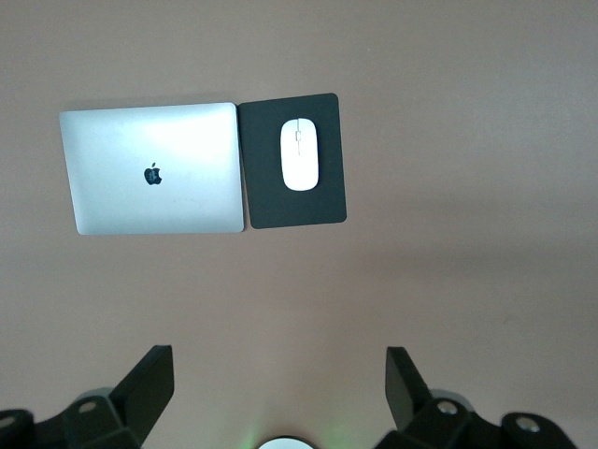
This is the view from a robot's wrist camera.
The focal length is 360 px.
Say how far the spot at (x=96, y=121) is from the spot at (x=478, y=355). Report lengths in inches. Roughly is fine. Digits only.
30
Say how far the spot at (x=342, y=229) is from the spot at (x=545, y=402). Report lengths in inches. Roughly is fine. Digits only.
19
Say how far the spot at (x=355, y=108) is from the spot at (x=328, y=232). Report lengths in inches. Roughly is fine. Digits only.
8
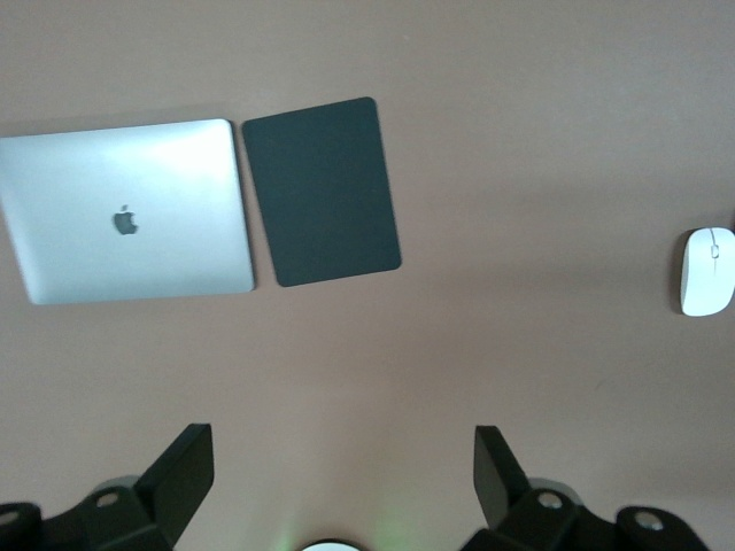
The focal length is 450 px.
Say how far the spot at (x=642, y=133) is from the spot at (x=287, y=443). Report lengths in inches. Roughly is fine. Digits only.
24
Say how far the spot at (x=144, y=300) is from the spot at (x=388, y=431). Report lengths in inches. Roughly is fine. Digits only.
15
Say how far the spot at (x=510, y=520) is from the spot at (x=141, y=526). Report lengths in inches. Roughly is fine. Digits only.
3
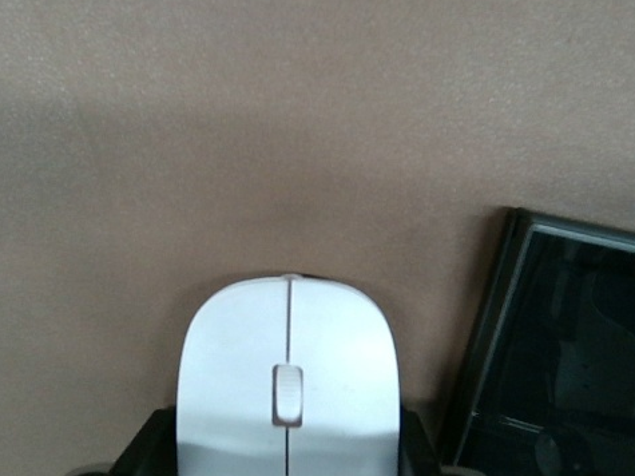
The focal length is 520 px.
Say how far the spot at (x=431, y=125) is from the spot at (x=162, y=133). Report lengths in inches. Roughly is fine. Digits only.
3
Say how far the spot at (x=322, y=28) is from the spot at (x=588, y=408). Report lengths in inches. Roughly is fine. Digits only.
5
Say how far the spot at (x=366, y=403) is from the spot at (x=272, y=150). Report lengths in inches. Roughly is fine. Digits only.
3
